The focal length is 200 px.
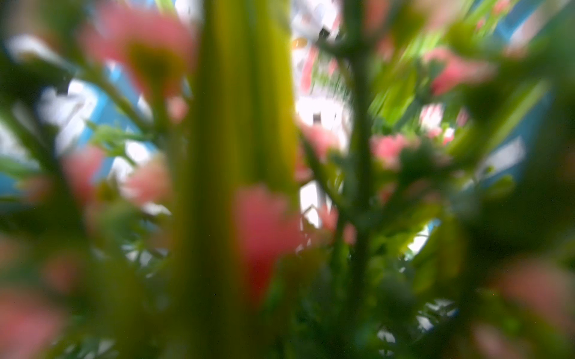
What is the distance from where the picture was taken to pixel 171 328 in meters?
0.057

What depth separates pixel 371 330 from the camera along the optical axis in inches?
2.68

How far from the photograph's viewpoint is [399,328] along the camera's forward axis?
70 millimetres

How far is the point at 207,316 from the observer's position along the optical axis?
0.057m

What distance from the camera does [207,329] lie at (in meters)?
0.057

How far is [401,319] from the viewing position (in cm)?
6.1

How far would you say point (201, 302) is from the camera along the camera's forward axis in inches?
2.26

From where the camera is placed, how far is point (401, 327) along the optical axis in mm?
69

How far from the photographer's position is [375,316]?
2.61 inches
